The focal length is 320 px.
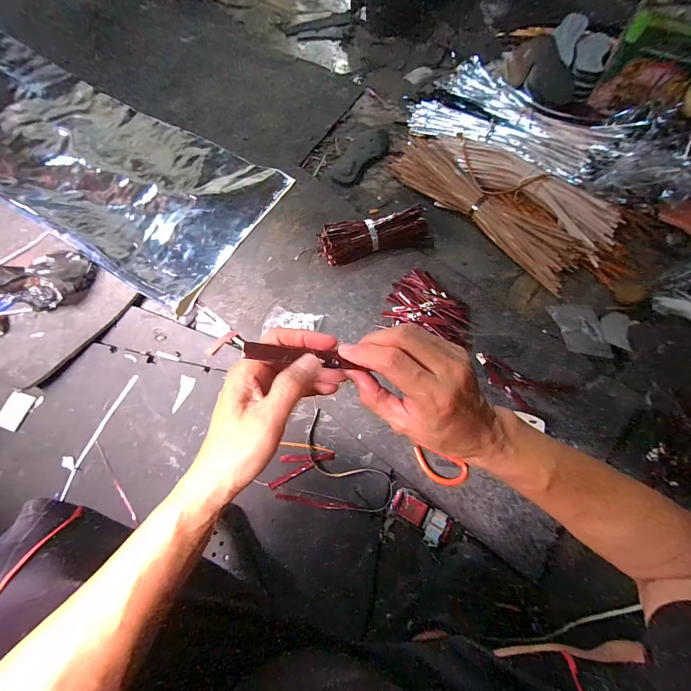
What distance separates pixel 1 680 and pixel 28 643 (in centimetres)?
1.8

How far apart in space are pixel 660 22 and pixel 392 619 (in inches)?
57.15

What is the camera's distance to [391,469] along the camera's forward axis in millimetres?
625

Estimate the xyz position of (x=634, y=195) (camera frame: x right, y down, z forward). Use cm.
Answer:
(72.7, -37.6, 81.0)

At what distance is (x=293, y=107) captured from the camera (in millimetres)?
998

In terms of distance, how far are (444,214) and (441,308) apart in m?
0.301

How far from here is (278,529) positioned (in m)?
0.596

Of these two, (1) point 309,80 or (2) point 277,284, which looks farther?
(1) point 309,80

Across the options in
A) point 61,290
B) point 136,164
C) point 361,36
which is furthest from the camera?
point 361,36

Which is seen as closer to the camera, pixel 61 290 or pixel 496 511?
pixel 496 511

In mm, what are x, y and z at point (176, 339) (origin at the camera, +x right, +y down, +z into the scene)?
(-387, -14, 737)

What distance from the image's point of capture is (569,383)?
0.648 m

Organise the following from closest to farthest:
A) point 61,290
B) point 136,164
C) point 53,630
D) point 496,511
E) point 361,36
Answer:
point 53,630
point 496,511
point 61,290
point 136,164
point 361,36

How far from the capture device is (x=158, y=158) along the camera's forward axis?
37.74 inches

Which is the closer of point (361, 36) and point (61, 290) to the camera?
point (61, 290)

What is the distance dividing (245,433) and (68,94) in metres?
1.480

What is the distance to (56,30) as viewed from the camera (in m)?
1.115

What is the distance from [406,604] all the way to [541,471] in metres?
0.454

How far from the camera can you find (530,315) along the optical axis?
0.725m

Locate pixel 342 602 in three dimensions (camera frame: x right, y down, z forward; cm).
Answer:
(-0.5, 43.8, 54.9)

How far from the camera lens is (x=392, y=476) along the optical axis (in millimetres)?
622

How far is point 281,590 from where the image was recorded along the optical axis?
55.4 cm

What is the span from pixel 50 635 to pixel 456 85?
1.389m
